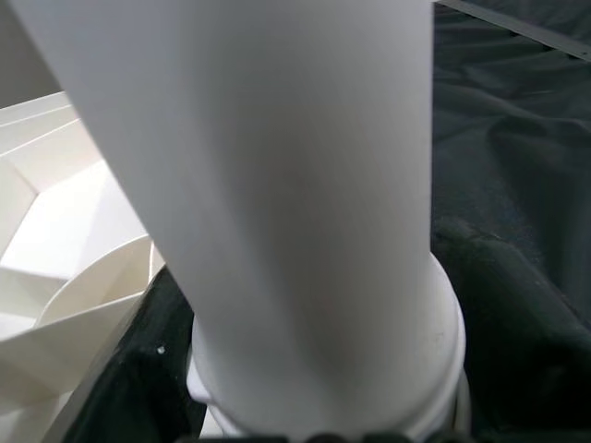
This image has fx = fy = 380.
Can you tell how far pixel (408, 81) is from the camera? ~4.8 cm
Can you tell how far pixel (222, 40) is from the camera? ~4.3 cm
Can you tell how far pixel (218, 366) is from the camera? ~6.2 cm
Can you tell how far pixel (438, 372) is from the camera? ~6.0 cm
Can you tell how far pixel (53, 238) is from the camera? ~28.8 cm
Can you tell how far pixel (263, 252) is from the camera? ~5.7 cm
